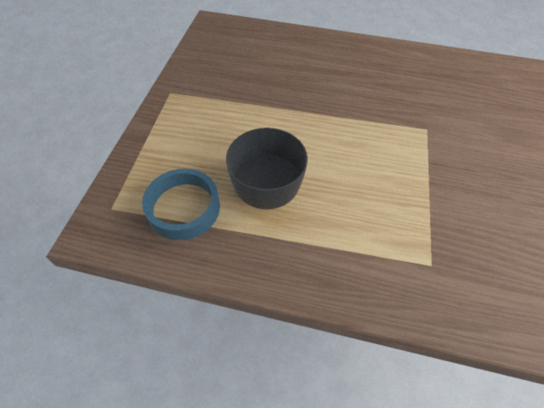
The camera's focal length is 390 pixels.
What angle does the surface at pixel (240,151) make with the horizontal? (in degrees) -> 83°
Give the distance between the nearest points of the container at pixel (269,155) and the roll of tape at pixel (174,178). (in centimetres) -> 2.0 centimetres
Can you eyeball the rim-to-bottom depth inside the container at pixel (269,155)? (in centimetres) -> 4.5 centimetres
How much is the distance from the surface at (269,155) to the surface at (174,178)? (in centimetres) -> 13.1 centimetres
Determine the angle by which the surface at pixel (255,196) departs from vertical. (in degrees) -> 6°
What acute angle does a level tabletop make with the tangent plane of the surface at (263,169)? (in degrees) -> 0°
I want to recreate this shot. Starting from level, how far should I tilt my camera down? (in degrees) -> 56°
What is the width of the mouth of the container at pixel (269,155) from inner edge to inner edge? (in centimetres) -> 9.7 centimetres
